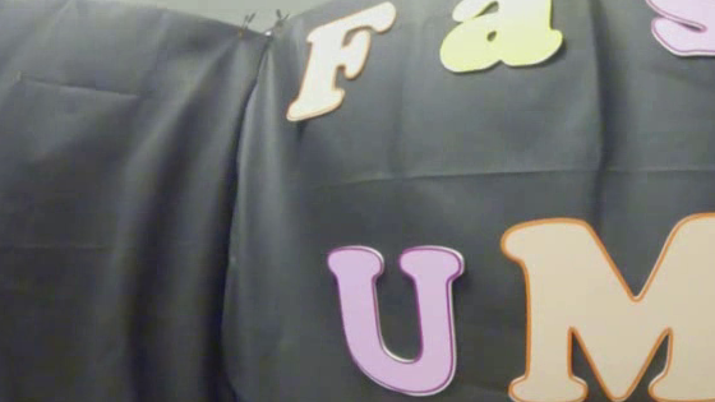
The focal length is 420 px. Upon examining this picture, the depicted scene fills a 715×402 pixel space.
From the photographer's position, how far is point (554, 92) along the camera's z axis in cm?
56.7

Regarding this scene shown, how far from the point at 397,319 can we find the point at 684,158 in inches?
21.26

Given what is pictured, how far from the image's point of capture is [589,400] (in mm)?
445

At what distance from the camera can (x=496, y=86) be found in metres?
0.64

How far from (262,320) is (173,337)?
0.22m

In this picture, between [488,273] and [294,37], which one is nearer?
[488,273]

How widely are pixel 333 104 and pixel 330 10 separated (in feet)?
1.25

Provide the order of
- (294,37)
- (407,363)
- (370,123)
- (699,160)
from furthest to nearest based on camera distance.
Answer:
(294,37), (370,123), (407,363), (699,160)

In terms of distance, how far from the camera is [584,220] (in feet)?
1.62

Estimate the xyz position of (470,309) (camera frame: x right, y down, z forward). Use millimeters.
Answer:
(167, 187, 593)

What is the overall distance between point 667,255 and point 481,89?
1.369ft

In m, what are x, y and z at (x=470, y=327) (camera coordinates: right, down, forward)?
(0.167, 0.219, 0.589)

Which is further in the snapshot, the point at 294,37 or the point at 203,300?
the point at 294,37

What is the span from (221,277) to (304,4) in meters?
0.95

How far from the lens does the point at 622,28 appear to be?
1.689ft

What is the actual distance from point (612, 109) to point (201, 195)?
2.853 ft

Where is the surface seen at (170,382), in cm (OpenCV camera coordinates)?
(-44.4, 40.5, 77.7)

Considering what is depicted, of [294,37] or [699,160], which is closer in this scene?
[699,160]

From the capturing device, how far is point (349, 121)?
84.9 cm

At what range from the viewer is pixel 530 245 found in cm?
52.7

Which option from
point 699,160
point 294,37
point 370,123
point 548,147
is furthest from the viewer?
point 294,37

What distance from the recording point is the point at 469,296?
59.7 centimetres

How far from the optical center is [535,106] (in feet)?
1.91
